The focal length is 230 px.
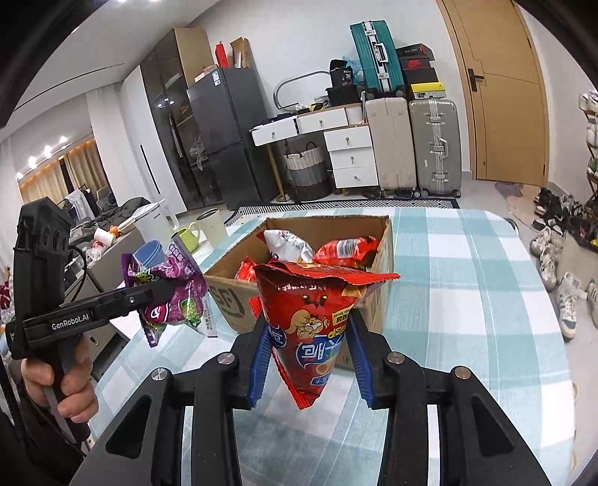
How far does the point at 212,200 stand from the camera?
10.171 feet

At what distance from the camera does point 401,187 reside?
5.845 ft

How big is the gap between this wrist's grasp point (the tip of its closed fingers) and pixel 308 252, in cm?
21.8

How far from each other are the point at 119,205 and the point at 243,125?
2.60m

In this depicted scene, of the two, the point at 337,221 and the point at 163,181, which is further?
the point at 163,181

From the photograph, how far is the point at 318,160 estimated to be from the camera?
6.844ft

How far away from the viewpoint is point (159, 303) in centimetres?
16.8

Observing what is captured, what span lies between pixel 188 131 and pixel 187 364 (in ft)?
10.68

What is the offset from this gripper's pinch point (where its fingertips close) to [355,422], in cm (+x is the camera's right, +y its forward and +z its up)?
(4.8, 6.8, -13.9)

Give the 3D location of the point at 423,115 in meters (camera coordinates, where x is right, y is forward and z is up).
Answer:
(0.847, 1.312, 1.067)

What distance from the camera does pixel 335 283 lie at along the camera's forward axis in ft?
0.35

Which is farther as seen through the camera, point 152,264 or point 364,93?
point 364,93

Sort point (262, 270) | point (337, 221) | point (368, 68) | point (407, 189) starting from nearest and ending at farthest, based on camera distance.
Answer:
point (262, 270)
point (337, 221)
point (368, 68)
point (407, 189)

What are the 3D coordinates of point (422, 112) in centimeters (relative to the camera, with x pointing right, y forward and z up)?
(83.8, 130.4, 108.5)

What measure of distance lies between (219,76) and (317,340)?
107.72 inches

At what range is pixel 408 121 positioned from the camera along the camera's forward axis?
1.40 meters

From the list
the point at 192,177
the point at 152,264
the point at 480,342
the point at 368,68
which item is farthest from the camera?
the point at 192,177

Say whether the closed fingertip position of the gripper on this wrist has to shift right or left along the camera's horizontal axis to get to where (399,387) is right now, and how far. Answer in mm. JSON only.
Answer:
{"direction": "right", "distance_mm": 28}

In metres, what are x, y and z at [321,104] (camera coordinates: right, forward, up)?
(0.103, 1.694, 1.357)

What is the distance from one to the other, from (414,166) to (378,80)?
0.77 meters

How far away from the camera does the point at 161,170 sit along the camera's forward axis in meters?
2.99

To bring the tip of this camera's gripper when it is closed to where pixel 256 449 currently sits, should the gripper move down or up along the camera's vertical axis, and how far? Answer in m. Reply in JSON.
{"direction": "down", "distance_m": 0.178}

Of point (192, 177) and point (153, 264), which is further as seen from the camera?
point (192, 177)

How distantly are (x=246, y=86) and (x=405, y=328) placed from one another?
2.83m

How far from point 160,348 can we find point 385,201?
6.270ft

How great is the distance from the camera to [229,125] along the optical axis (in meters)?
2.09

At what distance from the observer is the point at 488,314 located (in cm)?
24.9
